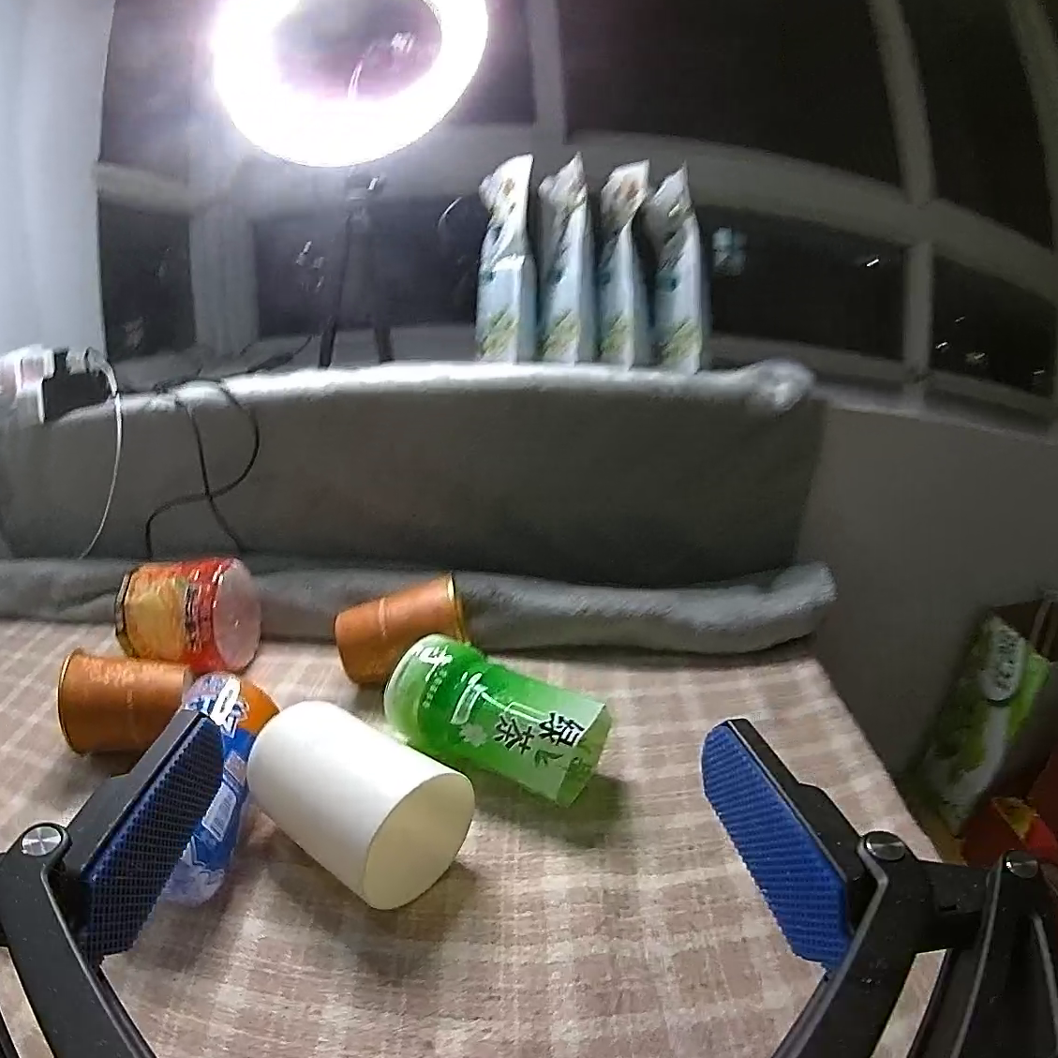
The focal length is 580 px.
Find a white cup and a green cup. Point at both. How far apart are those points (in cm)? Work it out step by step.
White cup: at (363, 798), depth: about 21.3 cm
Green cup: at (503, 723), depth: about 28.0 cm
Difference in the image plane: about 6.2 cm
Depth difference = 28.0 - 21.3 = 6.7 cm
Distance = sqrt(difference in the image plane^2 + depth difference^2) = sqrt(6.2^2 + 6.7^2) = 9.1 cm
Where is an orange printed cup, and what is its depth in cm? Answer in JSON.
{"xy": [189, 616], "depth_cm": 36.3}
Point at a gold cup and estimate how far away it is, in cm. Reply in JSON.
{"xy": [119, 705], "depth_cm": 29.5}
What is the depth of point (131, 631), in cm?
37.1
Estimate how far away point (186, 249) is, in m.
0.98
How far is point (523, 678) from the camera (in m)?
0.30
